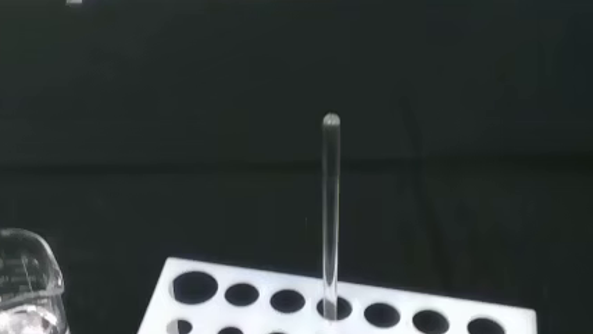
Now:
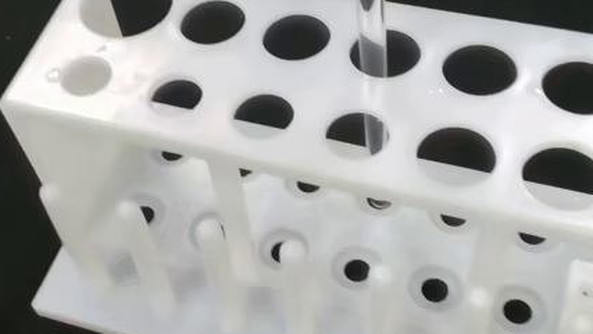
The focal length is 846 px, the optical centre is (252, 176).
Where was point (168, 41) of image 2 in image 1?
[220, 305]
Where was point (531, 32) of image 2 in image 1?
[405, 295]
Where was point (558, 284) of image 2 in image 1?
out of view
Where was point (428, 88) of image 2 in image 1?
[358, 325]
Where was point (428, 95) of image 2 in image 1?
[358, 329]
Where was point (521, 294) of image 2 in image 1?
out of view
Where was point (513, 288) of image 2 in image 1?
out of view
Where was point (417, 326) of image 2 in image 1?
out of view
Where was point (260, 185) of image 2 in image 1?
out of view
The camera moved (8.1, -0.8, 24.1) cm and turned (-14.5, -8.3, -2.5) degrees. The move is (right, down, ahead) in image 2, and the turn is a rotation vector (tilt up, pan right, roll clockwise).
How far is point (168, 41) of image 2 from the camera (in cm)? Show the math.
Same point in image 1: (220, 305)
Lens distortion: small
Without the rotation = (220, 305) rotated by (14.5, 8.3, 2.5) degrees = (342, 91)
Disparity in x = 342 − 168 = 174 px
Pixels from centre = 342 − 252 = 90 px
Depth = (focal length × move right − pixels from centre × move ahead) ÷ disparity = (846 × 8.1 − 90 × 24.1) ÷ 174 = (6852.6 − 2169) ÷ 174 = 4683.6 ÷ 174 = 26.9 cm
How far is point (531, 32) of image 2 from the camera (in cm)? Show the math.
Same point in image 1: (405, 295)
Lens distortion: small
Without the rotation = (405, 295) rotated by (14.5, 8.3, 2.5) degrees = (535, 89)
Disparity in y = 89 − 32 = 57 px
Pixels from centre = 89 − 176 = -87 px
Depth = (focal length × move down − pixels from centre × move ahead) ÷ disparity = (846 × (-0.8) − (-87) × 24.1) ÷ 57 = (-676.8 − (-2096.7)) ÷ 57 = 1419.9 ÷ 57 = 24.9 cm
